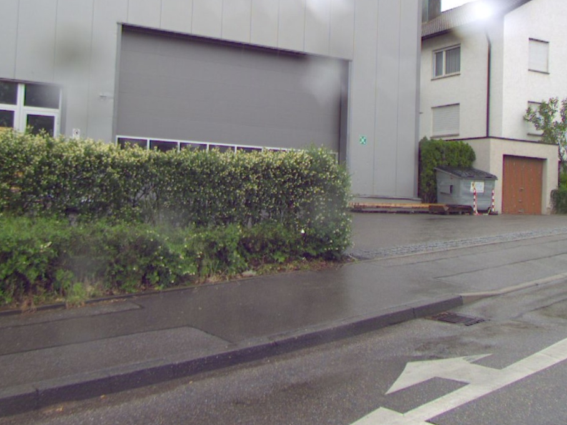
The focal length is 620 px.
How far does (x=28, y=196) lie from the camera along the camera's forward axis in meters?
7.35

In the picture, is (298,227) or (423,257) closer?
(298,227)

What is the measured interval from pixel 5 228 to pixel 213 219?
2.96 metres

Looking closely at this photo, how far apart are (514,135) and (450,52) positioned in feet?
18.1

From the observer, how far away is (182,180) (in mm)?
8083

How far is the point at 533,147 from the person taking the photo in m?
24.3

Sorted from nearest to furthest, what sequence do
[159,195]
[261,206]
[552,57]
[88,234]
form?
1. [88,234]
2. [159,195]
3. [261,206]
4. [552,57]

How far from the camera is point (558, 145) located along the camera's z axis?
25.1 meters

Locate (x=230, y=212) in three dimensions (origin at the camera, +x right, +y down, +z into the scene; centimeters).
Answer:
(-72, 0, 838)

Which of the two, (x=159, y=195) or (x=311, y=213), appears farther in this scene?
(x=311, y=213)

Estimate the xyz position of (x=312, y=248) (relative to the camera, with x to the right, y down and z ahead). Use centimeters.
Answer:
(39, 48, 885)

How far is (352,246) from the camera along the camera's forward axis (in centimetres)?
1049

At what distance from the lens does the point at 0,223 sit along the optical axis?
665 cm

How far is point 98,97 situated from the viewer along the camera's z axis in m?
16.7

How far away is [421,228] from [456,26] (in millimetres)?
17333

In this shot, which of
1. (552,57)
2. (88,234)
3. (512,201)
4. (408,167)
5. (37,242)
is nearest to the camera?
(37,242)

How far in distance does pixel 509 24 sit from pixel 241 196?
22643 mm

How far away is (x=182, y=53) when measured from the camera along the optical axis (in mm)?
18393

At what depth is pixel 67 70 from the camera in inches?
640

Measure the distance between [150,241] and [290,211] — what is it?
2.58 meters

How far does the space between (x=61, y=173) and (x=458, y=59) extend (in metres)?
26.0

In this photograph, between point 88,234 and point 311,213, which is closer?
point 88,234

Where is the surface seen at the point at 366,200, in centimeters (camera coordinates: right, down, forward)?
(265, -39, 2048)
